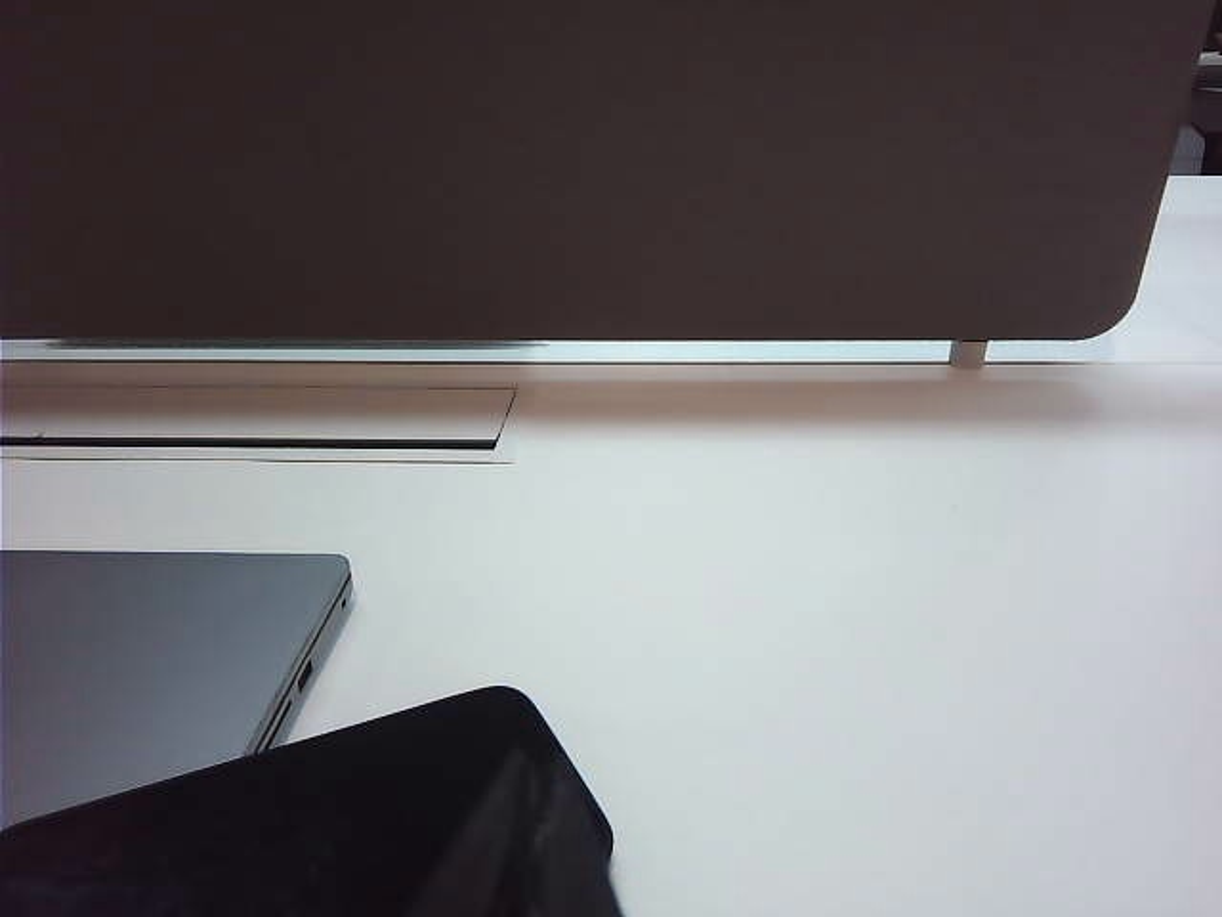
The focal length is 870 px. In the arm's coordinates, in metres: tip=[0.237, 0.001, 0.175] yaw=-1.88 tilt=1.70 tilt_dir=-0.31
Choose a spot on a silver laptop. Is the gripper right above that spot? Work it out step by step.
Silver laptop: pixel (155, 667)
Going straight down, the gripper lands: below the image
Gap right in the image ~ -0.167 m
Gap up in the image ~ 0.187 m
Image right, in the arm's axes = (cos(yaw), sin(yaw)) = (cos(-1.88), sin(-1.88)) = (-0.304, -0.953)
Image up, in the arm's axes = (-sin(yaw), cos(yaw)) = (0.953, -0.304)
Move = gap right * image right + gap up * image up = -0.167 * (-0.304, -0.953) + 0.187 * (0.953, -0.304) = (0.229, 0.102) m
Target = tip + move = (0.237, 0.001) + (0.229, 0.102) = (0.466, 0.103) m
Length of the move = sqrt(0.229**2 + 0.102**2) = 0.251 m
Lined up (within 0.02 m)? 0.251 >= 0.02, so no
